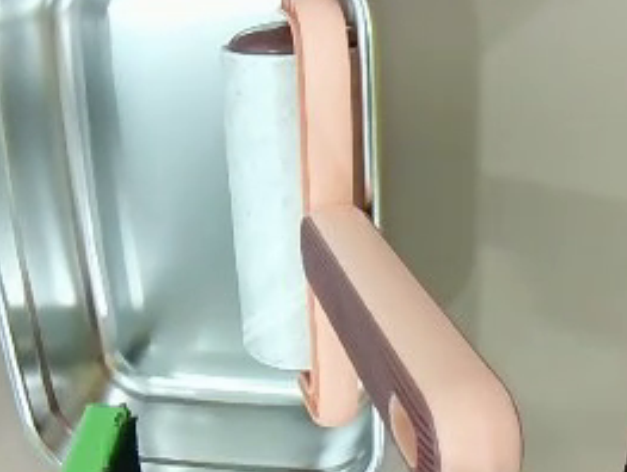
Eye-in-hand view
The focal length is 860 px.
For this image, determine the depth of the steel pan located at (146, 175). about 31.0 cm
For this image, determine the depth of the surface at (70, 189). about 30.7 cm
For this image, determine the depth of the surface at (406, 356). about 15.7 cm
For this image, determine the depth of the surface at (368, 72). about 22.5 cm
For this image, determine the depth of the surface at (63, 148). about 30.2 cm
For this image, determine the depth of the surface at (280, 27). about 25.3 cm
